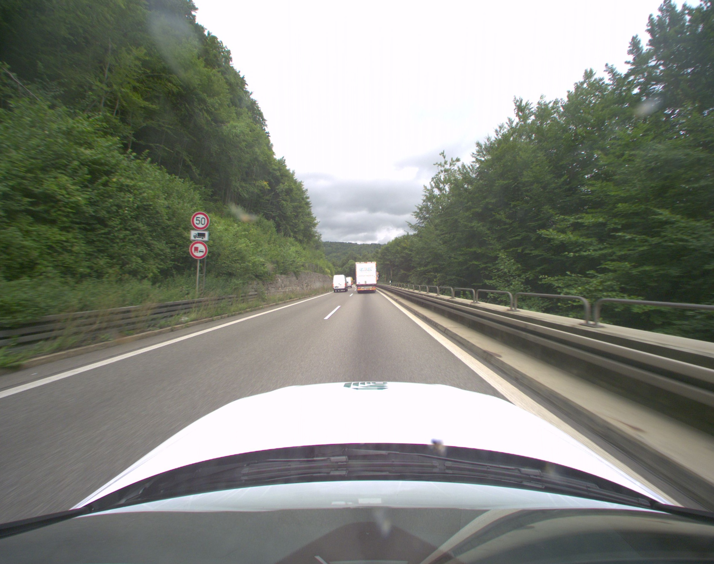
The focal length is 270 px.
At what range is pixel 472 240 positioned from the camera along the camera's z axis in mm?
22575

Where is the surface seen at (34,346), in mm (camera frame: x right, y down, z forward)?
(-6496, 1282, 5292)

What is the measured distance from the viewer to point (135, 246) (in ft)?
31.8

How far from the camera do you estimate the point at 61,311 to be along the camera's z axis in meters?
5.99

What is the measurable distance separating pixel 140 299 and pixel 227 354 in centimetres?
465

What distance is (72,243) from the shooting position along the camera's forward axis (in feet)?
24.9

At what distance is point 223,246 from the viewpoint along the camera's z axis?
13669 millimetres

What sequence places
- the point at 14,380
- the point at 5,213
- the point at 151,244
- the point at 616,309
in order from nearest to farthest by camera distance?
the point at 14,380 → the point at 5,213 → the point at 616,309 → the point at 151,244

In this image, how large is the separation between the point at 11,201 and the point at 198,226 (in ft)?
16.0

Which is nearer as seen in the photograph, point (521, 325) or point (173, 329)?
point (521, 325)

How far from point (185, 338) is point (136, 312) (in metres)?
1.59

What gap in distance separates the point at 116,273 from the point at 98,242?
1.06 metres

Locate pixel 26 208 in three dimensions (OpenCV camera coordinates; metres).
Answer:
(-8.41, -1.77, 6.70)

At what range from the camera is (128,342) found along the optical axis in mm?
6914

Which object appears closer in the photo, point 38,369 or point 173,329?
point 38,369

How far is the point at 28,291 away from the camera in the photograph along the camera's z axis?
17.7ft

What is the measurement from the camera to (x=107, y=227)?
9.00 m

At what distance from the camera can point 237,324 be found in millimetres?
9898

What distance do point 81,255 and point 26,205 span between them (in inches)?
60.7

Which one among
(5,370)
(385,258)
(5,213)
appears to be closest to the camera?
(5,370)

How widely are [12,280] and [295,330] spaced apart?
6532mm

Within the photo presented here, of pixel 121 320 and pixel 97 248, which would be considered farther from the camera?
pixel 97 248

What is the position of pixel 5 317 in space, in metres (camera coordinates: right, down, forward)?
(-6.58, 0.68, 4.93)
